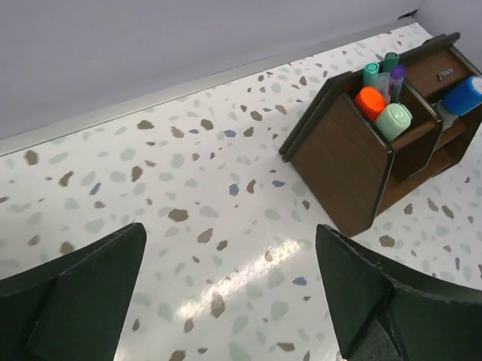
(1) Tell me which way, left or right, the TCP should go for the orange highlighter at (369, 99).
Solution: To line up with the orange highlighter at (369, 99), the gripper must shift right.
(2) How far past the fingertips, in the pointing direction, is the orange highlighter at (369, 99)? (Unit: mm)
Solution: The approach depth from the fingertips to the orange highlighter at (369, 99) is about 140 millimeters.
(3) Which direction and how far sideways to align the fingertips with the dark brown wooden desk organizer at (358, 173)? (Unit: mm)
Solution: The left/right displacement of the dark brown wooden desk organizer at (358, 173) relative to the tool tip is 118 millimeters right.
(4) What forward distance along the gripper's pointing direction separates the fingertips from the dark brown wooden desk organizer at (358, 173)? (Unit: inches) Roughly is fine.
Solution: The gripper's remaining advance to be level with the dark brown wooden desk organizer at (358, 173) is 5 inches.
